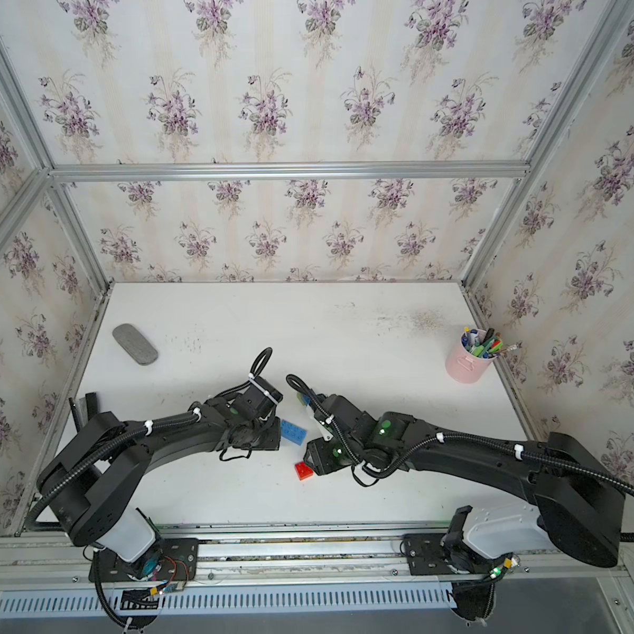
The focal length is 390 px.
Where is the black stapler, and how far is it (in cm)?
(84, 409), 91.4 cm
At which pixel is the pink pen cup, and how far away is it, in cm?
(463, 365), 94.5 cm
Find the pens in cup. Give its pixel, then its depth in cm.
(475, 342), 96.3 cm
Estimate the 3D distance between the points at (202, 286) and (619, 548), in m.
1.079
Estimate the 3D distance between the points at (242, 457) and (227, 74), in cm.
80.3
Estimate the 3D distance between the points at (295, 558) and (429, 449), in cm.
40.0
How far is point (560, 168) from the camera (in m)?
0.904
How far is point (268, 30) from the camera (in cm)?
77.6
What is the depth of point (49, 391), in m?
0.974
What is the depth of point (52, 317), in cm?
99.0
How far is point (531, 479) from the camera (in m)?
0.443
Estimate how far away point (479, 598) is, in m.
0.709
